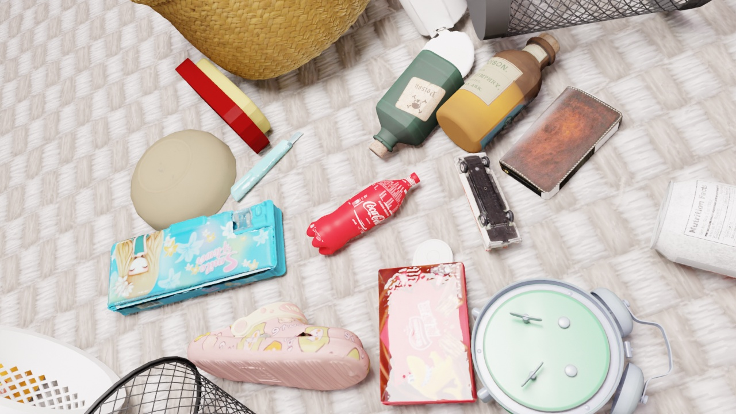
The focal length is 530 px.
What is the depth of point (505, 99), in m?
0.566
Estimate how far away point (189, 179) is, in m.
0.681
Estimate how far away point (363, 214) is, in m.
0.580
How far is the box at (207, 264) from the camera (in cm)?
64.5
